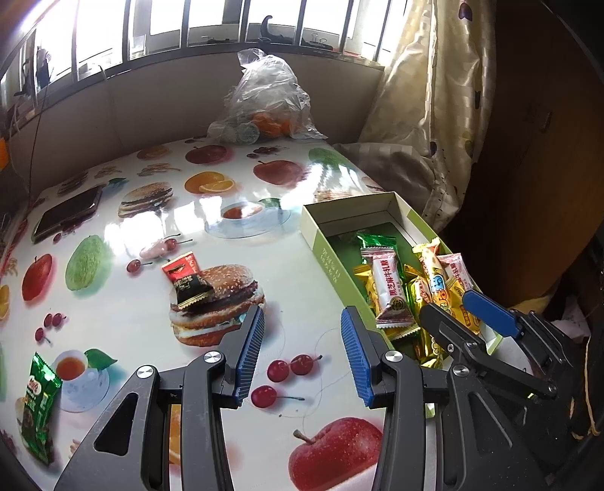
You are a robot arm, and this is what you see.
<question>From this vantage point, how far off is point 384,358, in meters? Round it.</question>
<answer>Approx. 0.08 m</answer>
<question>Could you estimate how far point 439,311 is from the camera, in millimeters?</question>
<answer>Approx. 123 mm</answer>
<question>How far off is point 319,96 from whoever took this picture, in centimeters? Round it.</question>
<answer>Approx. 54 cm</answer>
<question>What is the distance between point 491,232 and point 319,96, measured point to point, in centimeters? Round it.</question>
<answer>Approx. 79 cm</answer>
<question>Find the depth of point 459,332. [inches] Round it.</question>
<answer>Approx. 4 in</answer>
